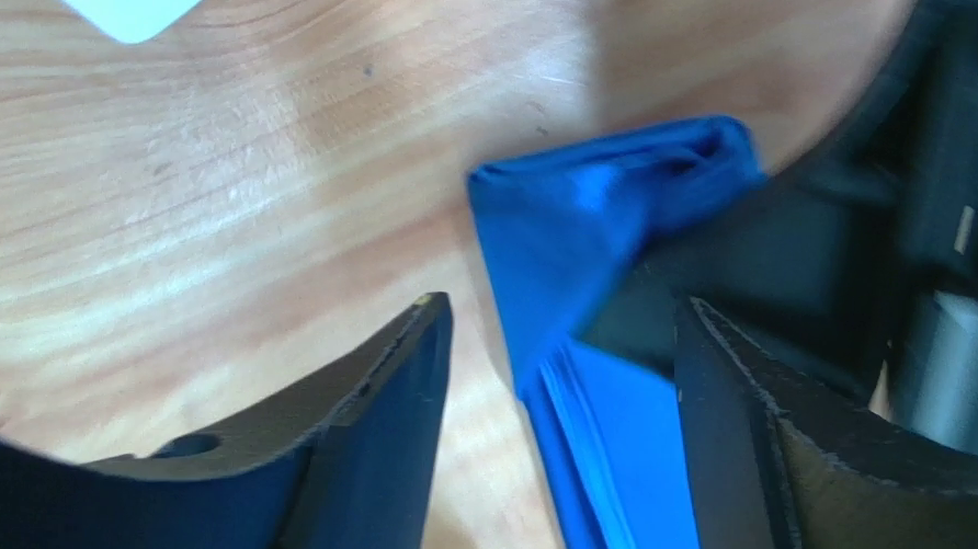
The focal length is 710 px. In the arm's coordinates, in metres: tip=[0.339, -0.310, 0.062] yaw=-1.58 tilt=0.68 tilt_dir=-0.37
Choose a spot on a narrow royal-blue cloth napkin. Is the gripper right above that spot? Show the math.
Narrow royal-blue cloth napkin: at (572, 204)
Spot straight below the gripper: (521, 258)
Gap right in the image ~ 0.011 m
Gap up in the image ~ 0.016 m
Image right, in the arm's axes = (cos(yaw), sin(yaw)) = (cos(-1.58), sin(-1.58)) = (-0.009, -1.000)
Image up, in the arm's axes = (-sin(yaw), cos(yaw)) = (1.000, -0.009)
Move = gap right * image right + gap up * image up = 0.011 * (-0.009, -1.000) + 0.016 * (1.000, -0.009) = (0.016, -0.011) m
Goal = tip + move = (0.339, -0.310) + (0.016, -0.011) = (0.355, -0.321) m
Distance to move = sqrt(0.016**2 + (-0.011)**2) = 0.019 m
Lined up (within 0.02 m)? 0.019 < 0.02, so yes
